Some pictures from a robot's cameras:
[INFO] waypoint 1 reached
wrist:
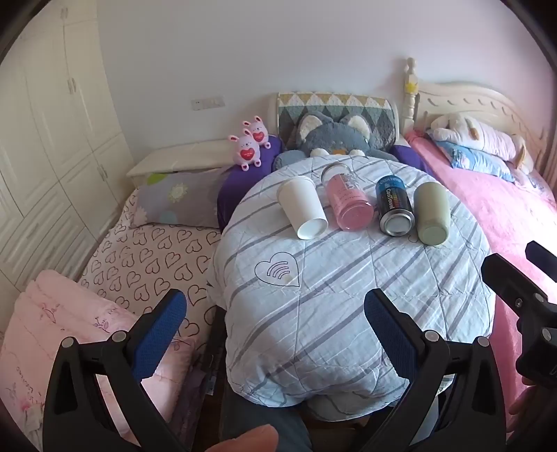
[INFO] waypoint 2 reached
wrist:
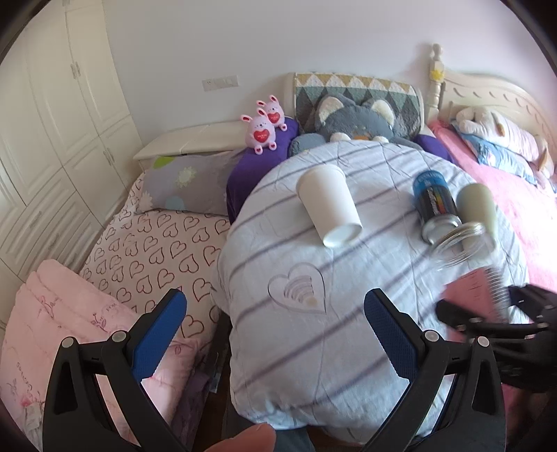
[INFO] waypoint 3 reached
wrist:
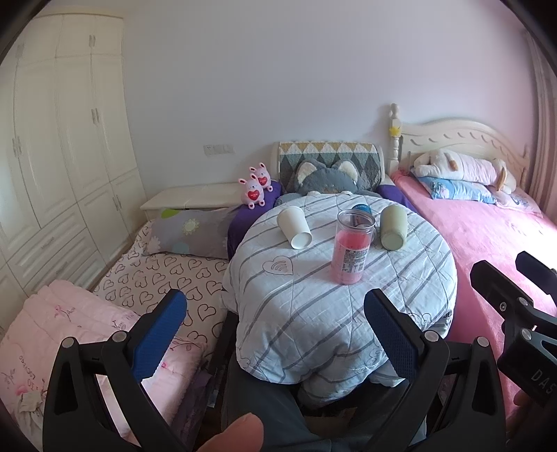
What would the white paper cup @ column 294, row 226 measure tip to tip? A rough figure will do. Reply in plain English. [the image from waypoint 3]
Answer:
I make the white paper cup @ column 294, row 226 about 11 cm.
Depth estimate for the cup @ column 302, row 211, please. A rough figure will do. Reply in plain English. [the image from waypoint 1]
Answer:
Around 33 cm.
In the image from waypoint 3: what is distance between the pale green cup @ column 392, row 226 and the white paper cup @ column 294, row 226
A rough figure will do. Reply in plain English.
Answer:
Estimated: 23 cm.
